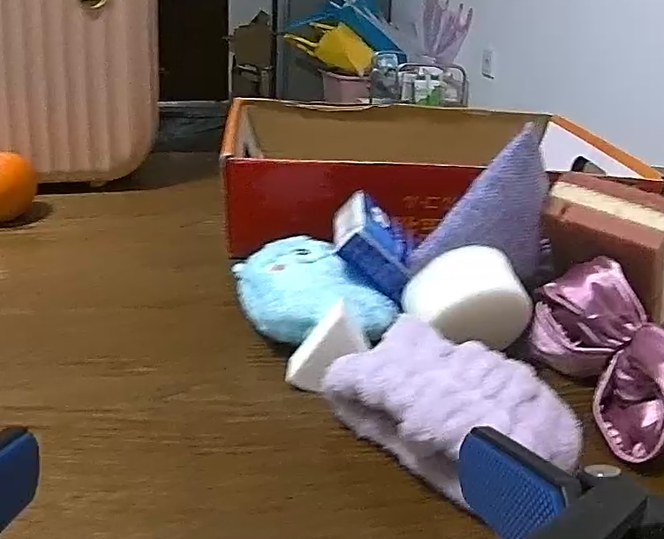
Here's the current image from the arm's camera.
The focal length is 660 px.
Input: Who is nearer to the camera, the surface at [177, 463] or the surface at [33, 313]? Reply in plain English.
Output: That would be the surface at [177, 463].
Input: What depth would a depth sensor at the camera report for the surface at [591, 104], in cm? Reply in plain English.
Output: Maybe 142.9 cm.
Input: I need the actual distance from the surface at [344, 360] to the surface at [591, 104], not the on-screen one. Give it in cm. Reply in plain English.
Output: I'd say 137.0 cm.
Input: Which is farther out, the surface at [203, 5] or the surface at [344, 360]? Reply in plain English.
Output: The surface at [203, 5] is more distant.
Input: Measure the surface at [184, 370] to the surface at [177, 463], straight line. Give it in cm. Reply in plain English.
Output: approx 7.1 cm
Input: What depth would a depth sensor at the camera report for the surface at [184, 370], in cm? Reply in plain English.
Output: The camera is 32.3 cm from the surface at [184, 370].
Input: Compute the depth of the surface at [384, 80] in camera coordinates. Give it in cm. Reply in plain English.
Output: Roughly 228.2 cm from the viewpoint.
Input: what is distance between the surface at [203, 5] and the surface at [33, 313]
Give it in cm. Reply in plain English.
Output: My estimate is 462.7 cm.
